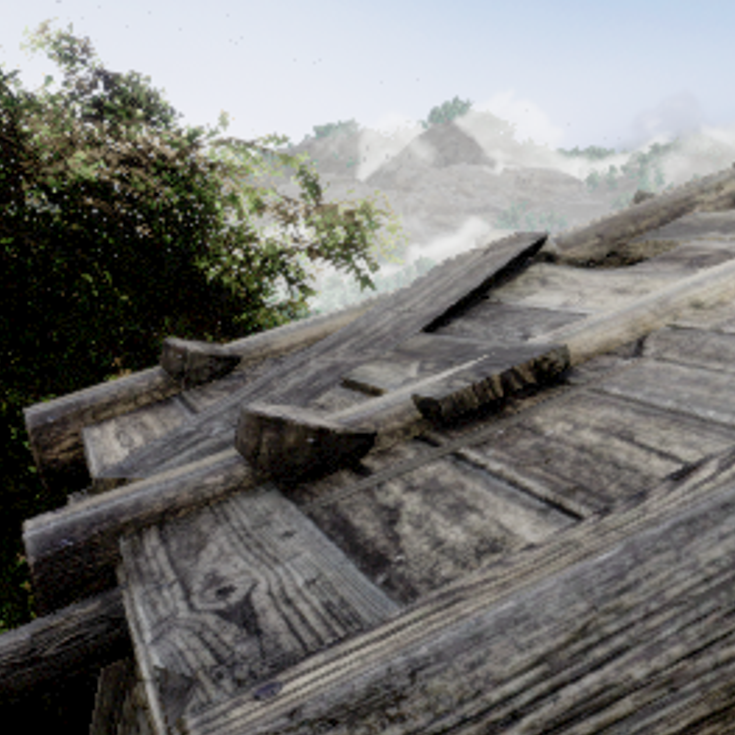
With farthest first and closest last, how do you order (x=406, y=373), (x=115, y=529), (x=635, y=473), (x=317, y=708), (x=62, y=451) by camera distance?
(x=62, y=451), (x=406, y=373), (x=115, y=529), (x=635, y=473), (x=317, y=708)

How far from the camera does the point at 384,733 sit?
1.31 m

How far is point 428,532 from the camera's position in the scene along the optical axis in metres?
2.64

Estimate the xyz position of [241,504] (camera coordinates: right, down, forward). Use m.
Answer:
(-0.45, 0.51, 3.24)

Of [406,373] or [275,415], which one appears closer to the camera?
[275,415]

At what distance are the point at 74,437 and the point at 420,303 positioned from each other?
2.23m

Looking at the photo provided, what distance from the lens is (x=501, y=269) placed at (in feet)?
19.0

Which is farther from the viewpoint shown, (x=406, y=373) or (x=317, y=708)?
(x=406, y=373)

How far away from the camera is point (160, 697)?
7.25 feet

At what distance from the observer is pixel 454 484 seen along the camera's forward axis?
2.93m

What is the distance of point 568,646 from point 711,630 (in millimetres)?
244

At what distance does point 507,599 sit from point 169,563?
1692 mm

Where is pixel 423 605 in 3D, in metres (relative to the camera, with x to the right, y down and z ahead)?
(0.10, 0.44, 1.58)

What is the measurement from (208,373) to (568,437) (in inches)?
127

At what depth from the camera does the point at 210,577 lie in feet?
8.81

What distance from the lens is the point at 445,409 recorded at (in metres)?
3.40

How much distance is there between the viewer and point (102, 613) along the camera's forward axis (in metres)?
2.88

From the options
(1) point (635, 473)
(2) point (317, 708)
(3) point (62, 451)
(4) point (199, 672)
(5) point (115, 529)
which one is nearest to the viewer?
(2) point (317, 708)

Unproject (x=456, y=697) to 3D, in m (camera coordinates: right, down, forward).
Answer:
(0.14, 0.52, 1.34)

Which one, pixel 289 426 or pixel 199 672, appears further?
pixel 289 426

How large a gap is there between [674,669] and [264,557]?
61.9 inches

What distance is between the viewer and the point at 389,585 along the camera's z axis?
239 cm

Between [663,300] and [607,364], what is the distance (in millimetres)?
578
